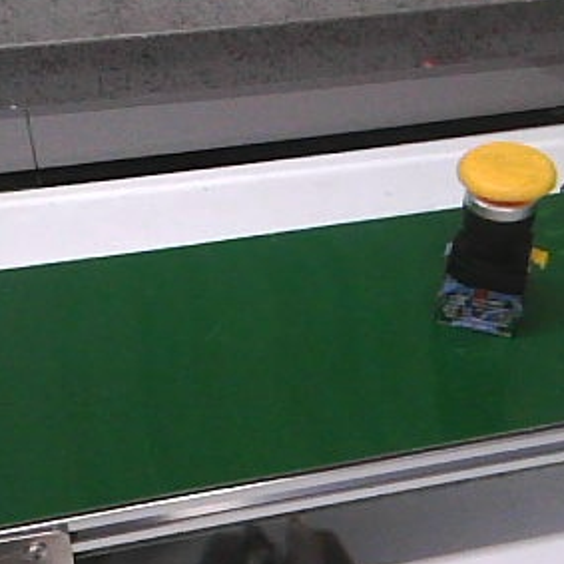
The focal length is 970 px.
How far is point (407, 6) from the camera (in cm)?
59.3
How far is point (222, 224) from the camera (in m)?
0.595
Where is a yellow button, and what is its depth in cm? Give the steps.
Pixel: (505, 172)
Opposite edges: (459, 173), (555, 173)
Apparent size = 555 - 459 = 96 px
Real size ≈ 3.6 cm
Depth = focal length · real size / apparent size = 970 · 3.6 / 96 = 36.4 cm
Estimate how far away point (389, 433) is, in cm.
37.9
